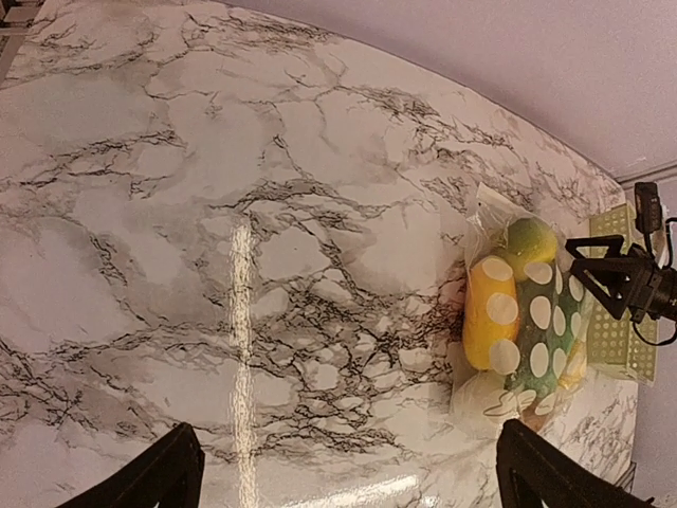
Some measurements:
The surface at (229,494) lies at roughly 21.7 centimeters from the camera.
From the viewpoint of this photo, the surface at (574,162) is 55.0 centimeters away.
The distance from the surface at (313,471) to the surface at (154,198) is 24.0 centimeters.
The distance from the camera to the surface at (154,198) is 22.7 centimeters.
As for the surface at (607,53) and the surface at (313,471), the farther away is the surface at (607,53).
